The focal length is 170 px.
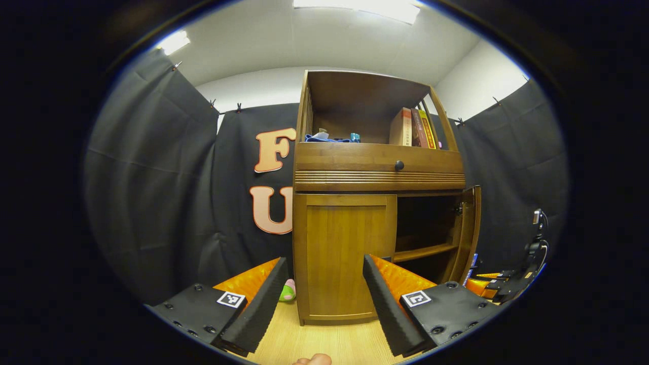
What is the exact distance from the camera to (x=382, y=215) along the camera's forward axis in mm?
404

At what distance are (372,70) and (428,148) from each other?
6.864 feet

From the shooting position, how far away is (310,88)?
656 millimetres

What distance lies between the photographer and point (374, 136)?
0.840 metres

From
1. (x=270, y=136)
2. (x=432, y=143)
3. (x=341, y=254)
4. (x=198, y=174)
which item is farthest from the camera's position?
(x=270, y=136)

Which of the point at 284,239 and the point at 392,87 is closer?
the point at 392,87

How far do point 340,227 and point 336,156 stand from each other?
211mm

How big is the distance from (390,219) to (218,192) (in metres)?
0.946

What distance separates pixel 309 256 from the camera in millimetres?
390

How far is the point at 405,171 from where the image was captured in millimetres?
415

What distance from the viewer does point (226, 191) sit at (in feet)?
2.912

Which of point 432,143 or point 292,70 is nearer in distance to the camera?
point 432,143

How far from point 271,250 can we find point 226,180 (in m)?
0.574

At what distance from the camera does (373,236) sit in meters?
0.397

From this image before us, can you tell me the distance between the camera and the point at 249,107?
3.592 feet

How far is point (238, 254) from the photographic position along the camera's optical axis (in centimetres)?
83.7

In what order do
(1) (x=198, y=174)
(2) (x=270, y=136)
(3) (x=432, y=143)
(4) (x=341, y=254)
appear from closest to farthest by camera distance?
(4) (x=341, y=254) < (3) (x=432, y=143) < (1) (x=198, y=174) < (2) (x=270, y=136)

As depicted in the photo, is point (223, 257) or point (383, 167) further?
point (223, 257)

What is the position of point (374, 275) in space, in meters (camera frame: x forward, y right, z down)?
(0.108, 0.042, 0.083)

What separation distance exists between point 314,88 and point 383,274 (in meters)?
0.834

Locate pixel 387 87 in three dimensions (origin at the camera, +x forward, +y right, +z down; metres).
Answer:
(0.616, 0.317, -0.540)

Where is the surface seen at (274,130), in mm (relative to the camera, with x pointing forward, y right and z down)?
(1013, -333, -420)

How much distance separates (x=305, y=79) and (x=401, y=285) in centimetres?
75.4
